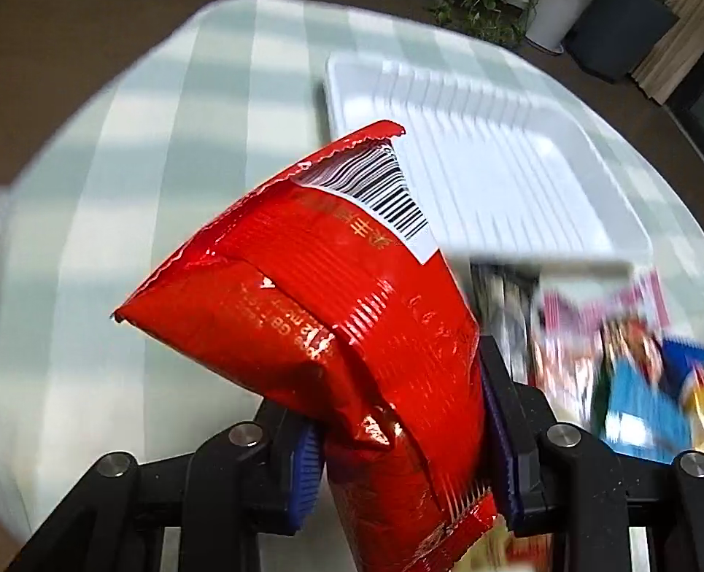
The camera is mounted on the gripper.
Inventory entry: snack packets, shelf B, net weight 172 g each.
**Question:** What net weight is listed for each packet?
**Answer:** The listed net weight is 172 g each.

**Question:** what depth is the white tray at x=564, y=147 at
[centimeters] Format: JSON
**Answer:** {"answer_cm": 42.5}

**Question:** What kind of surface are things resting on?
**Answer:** They are on a table with a pale checked covering.

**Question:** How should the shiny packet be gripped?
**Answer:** Hold it gently around the middle so the contents aren't crushed.

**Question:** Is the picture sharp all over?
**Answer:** No, parts are blurred.

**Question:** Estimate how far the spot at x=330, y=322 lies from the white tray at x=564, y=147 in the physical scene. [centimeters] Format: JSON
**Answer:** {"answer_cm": 44.4}

